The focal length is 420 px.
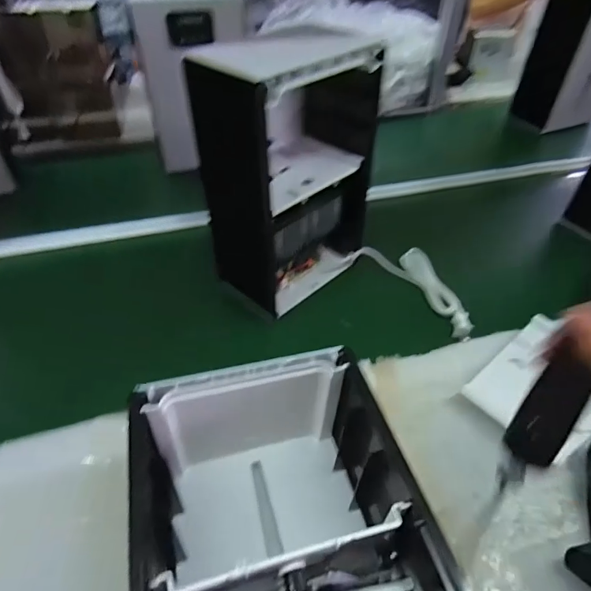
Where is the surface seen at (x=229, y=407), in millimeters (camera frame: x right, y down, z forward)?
(-72, 123, 464)

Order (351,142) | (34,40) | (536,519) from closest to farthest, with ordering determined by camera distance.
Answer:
1. (536,519)
2. (351,142)
3. (34,40)

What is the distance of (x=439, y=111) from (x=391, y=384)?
3.806 feet

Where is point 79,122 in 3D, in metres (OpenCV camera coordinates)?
(-0.605, -0.484, 1.185)

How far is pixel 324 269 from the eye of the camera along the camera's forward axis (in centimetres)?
72.2

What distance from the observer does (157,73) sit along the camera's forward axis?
2.763 feet

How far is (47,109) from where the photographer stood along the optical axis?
3.858 ft

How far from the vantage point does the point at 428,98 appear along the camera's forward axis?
1.343 meters

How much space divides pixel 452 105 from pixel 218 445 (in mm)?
1330

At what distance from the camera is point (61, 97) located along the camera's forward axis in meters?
1.183

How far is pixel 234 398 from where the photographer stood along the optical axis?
466mm

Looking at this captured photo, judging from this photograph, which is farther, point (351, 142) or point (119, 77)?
point (119, 77)

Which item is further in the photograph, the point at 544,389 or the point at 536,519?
the point at 536,519

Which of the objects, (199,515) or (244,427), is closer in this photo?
(199,515)

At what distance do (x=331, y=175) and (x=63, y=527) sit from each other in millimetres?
527

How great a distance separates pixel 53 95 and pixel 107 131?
0.171 meters

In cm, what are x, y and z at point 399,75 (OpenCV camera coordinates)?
(30.5, -64.7, 124.7)

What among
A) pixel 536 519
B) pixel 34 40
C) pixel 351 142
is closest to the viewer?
pixel 536 519

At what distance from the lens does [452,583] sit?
0.278 metres

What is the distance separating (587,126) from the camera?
1.216 meters

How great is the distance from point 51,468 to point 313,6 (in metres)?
1.326

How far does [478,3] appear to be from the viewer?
1762 mm

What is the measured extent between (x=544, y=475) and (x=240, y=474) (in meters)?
0.347
